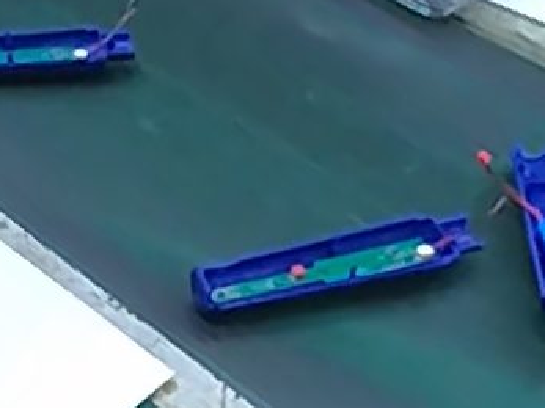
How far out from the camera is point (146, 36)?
79.8 centimetres

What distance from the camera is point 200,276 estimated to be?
0.613m

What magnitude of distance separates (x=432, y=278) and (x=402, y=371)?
6.6 centimetres

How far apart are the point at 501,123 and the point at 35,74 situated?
1.074 feet

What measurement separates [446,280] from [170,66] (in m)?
0.261

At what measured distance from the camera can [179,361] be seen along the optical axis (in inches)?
22.70

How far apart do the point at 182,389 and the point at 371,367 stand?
110 mm

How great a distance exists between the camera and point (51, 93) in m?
0.748

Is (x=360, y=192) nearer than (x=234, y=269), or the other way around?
(x=234, y=269)

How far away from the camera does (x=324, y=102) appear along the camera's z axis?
0.795 m

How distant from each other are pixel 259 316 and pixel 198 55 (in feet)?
0.851

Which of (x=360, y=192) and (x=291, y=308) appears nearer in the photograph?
(x=291, y=308)

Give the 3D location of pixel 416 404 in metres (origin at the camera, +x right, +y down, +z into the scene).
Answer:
(0.076, 0.106, 0.594)

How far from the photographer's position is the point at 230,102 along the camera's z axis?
77.6cm

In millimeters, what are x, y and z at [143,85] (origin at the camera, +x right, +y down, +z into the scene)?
(-90, -83, 767)

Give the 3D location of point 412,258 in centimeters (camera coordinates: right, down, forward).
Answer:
(8.0, 3.1, 65.0)

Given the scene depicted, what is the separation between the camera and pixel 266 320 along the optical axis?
24.23 inches

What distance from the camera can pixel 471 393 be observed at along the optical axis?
1.978ft

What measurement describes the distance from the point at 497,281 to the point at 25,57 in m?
0.349

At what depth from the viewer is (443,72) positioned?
856 mm
